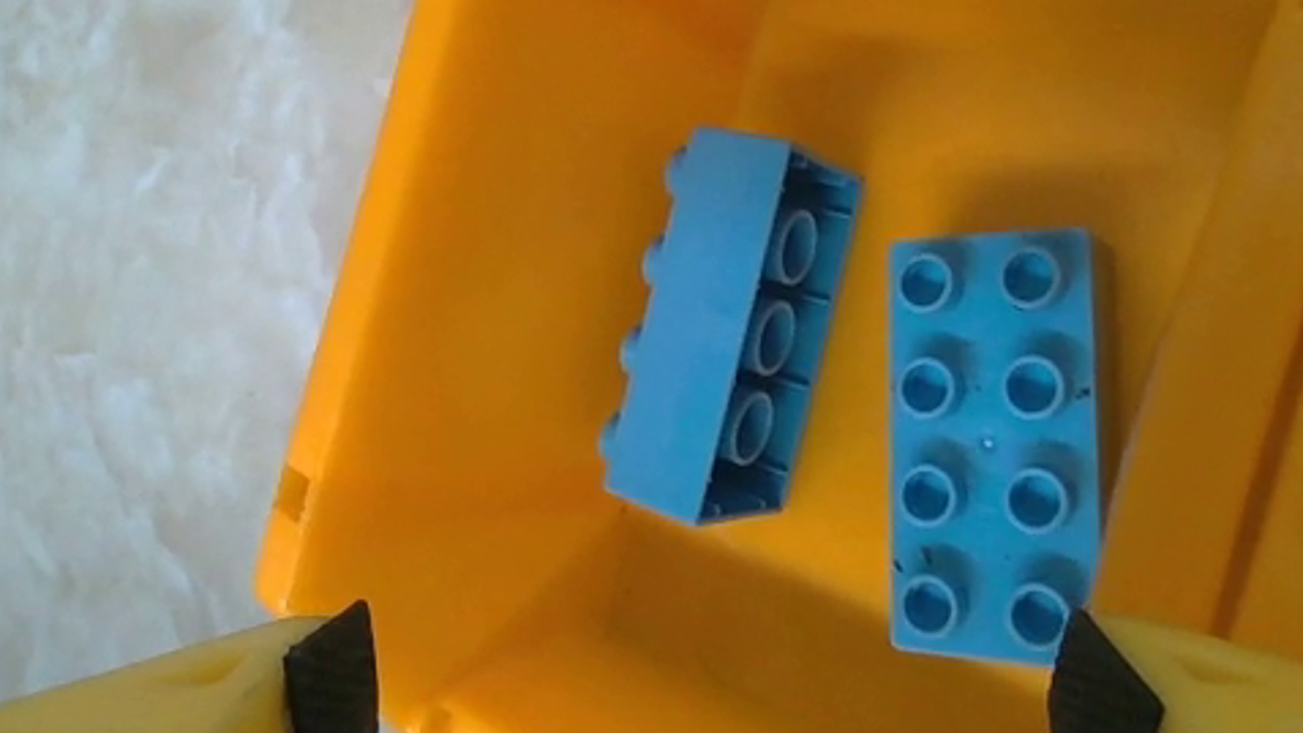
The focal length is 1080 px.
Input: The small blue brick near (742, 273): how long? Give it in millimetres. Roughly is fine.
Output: 63 mm
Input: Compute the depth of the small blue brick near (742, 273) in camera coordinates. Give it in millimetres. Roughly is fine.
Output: 173 mm
